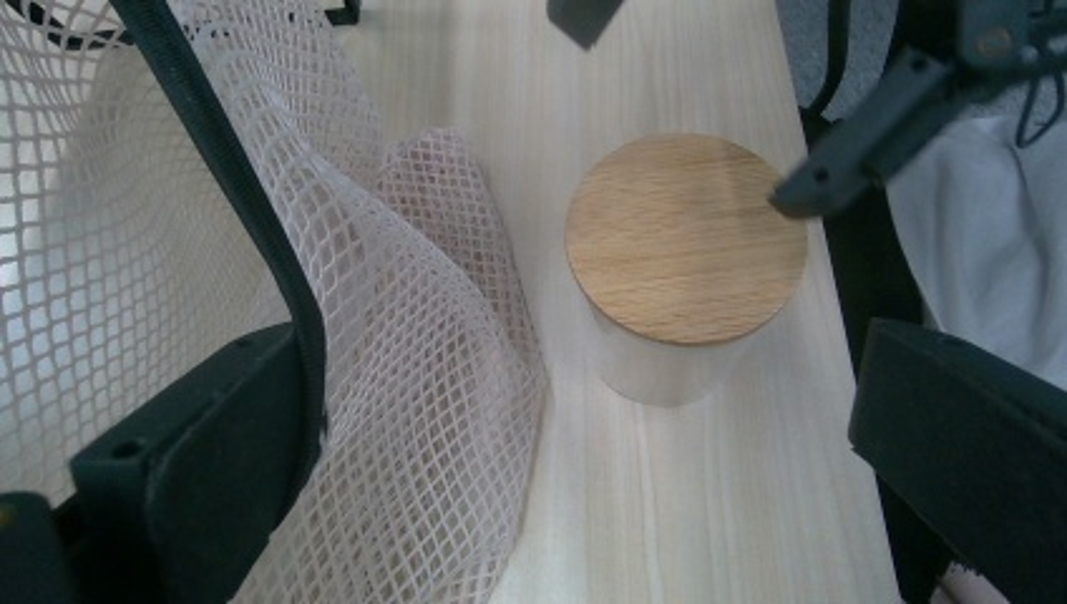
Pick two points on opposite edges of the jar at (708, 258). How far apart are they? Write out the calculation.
Real size ~ 6.2 cm
Edges: (584, 291), (803, 234)
Size in the image = sqrt((803 - 584)**2 + (291 - 234)**2) = 226 px
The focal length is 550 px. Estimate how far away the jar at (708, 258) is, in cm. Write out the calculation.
Distance = focal length * real size / size in the image = 550 * 6.2 / 226 = 15.1 cm
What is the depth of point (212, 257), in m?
0.264
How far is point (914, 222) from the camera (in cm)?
28.2
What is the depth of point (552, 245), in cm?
25.3
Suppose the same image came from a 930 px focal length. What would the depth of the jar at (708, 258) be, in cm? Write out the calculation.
Distance = focal length * real size / size in the image = 930 * 6.2 / 226 = 25.5 cm
